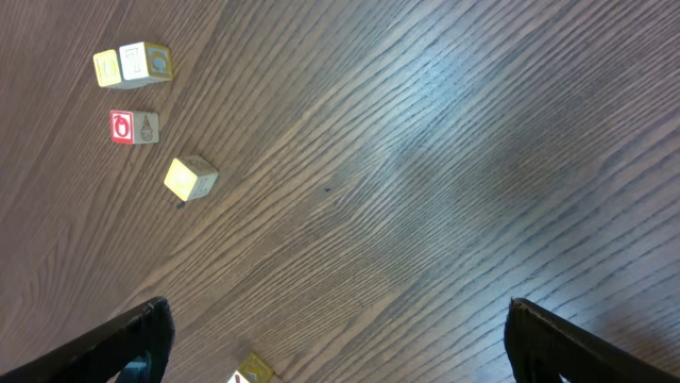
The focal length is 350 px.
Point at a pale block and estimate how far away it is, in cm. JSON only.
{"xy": [145, 56], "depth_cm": 30.3}
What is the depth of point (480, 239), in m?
0.259
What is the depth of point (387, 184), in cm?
27.7
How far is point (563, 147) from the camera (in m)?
0.229
